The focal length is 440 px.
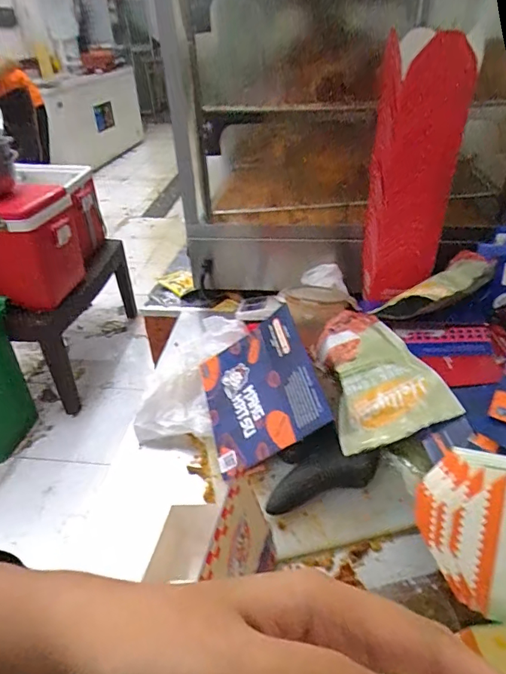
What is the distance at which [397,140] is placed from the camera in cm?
60.8

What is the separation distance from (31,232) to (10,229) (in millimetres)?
74

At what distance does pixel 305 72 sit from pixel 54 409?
1.670 metres

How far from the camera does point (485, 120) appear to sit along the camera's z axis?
0.708 m

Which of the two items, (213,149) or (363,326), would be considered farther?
(213,149)

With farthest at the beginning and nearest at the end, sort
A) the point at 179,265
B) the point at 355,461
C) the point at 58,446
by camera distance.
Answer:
the point at 58,446, the point at 179,265, the point at 355,461

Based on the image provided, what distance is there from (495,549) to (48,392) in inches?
82.03

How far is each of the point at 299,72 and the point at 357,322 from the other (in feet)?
2.371

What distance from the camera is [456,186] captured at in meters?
0.759

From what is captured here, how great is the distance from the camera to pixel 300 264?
2.878 ft

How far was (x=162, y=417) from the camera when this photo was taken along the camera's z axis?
59.2 cm

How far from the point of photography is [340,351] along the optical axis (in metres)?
0.575

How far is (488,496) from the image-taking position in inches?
12.16

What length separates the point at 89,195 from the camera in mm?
2108

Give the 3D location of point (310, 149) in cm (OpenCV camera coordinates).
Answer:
(13.1, -43.1, 100.3)

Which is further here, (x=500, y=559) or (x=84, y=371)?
(x=84, y=371)

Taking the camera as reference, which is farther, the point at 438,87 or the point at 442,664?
the point at 438,87

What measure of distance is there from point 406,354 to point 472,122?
1.455ft

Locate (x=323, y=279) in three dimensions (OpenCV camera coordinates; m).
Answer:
(0.133, -0.109, 0.821)

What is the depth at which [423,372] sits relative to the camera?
0.512m

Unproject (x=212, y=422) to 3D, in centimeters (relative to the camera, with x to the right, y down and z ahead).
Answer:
(-5.4, 11.5, 58.2)

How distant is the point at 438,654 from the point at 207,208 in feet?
2.673

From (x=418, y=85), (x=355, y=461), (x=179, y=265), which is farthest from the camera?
(x=179, y=265)
